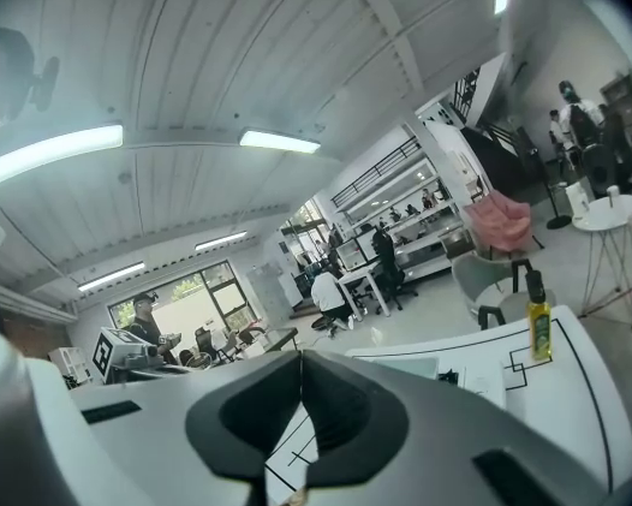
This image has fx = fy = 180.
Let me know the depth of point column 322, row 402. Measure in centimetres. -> 7.7 cm
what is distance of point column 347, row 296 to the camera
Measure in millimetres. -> 2713 mm
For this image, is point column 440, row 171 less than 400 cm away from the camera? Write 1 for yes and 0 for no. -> 1
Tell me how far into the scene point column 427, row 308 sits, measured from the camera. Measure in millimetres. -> 2000 mm
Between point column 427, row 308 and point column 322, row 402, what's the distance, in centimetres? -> 243.2 cm
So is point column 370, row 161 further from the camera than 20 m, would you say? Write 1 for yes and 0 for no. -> 0
